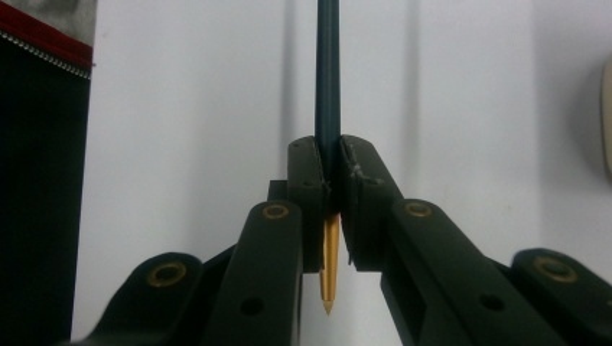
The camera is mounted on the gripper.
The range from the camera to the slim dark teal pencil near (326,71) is 9.3 cm.
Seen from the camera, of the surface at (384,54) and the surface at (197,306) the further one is the surface at (384,54).
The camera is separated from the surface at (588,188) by 16.0 cm.
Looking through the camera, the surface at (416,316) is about 6.2 cm away.
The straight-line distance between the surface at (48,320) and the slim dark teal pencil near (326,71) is 20.7 cm.
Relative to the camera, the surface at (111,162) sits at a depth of 17.9 cm.
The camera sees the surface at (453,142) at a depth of 16.7 cm.
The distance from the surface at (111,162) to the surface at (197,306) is 15.7 cm.
